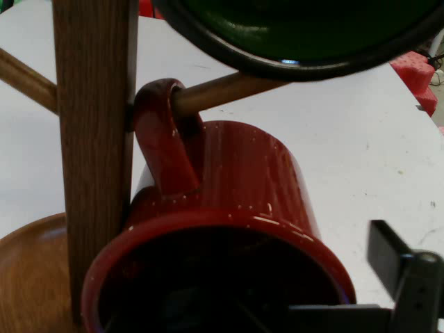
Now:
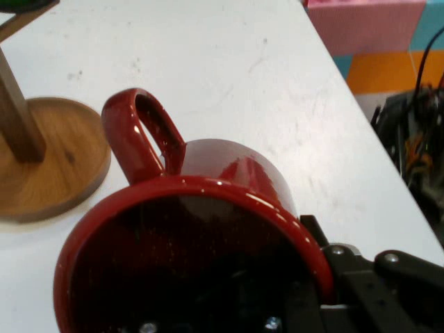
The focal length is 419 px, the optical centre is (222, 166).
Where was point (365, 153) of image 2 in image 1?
out of view
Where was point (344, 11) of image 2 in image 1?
out of view
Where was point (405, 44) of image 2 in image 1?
out of view
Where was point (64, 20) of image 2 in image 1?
hidden
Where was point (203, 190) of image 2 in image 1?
moved
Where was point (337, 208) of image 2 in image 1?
out of view
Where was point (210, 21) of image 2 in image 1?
[352, 161]
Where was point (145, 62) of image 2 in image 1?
hidden
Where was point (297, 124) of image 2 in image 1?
out of view
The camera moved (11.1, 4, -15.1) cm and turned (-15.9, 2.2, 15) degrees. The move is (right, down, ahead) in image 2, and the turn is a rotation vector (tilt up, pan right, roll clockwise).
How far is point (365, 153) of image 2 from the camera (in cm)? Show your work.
Match in image 1: out of view, so can't triangulate
Depth: about 40.8 cm
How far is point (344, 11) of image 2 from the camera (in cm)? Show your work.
Match in image 1: out of view, so can't triangulate
Depth: about 105.5 cm
